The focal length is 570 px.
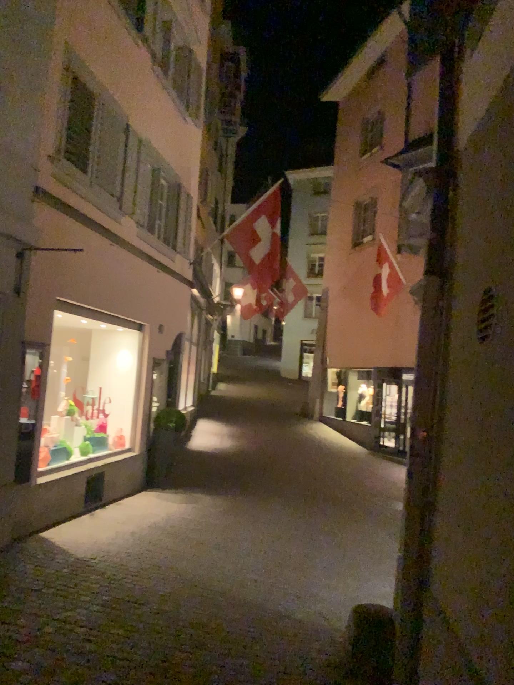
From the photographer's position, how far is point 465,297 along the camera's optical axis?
3.04 metres

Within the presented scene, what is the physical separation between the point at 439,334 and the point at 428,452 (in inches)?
28.2

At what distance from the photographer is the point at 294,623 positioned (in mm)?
4488

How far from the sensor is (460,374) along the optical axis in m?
2.89

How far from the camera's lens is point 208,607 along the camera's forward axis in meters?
4.68

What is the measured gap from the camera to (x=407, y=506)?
347cm

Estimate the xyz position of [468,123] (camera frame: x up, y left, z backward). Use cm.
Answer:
(113, -114, -304)

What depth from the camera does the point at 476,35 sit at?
9.66ft

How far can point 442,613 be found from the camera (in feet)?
8.71

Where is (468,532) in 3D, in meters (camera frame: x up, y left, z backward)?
(-0.87, -0.94, -2.51)

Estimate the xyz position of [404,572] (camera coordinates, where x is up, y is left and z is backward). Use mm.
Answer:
(-1431, -893, -3420)

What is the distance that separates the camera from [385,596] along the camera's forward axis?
4.89 metres

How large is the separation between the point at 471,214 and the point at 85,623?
380 centimetres

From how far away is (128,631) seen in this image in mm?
4086
